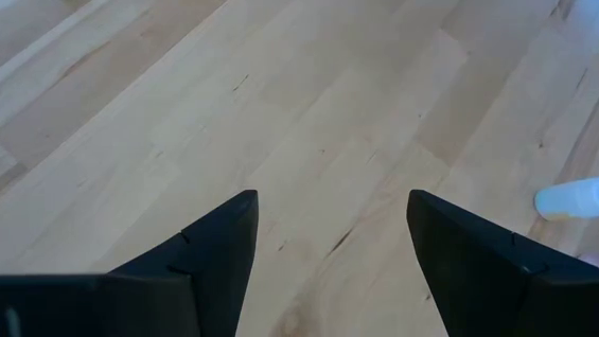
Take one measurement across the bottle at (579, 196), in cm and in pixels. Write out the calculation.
True span ≈ 3.2 cm
Edges: (578, 180), (582, 218)
Span in pixels = √((582 - 578)² + (218 - 180)²) = 38 px
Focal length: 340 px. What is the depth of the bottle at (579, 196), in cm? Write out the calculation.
Distance from the camera = focal length × true span / span in pixels = 340 × 3.2 / 38 = 28.6 cm
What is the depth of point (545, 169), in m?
0.34
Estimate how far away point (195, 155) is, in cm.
30.4
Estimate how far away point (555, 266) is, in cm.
6.0
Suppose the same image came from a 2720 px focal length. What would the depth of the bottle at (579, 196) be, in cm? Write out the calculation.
Distance from the camera = focal length × true span / span in pixels = 2720 × 3.2 / 38 = 229.1 cm
